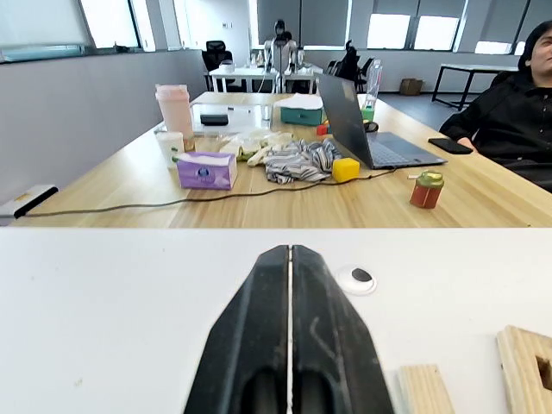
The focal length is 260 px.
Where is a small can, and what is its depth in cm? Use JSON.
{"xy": [429, 181], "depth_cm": 53.0}
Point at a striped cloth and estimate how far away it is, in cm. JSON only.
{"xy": [304, 161], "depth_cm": 66.2}
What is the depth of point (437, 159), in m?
0.758
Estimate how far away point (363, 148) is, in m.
0.724
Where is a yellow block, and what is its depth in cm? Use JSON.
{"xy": [346, 168], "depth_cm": 63.5}
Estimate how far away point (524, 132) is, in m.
0.941
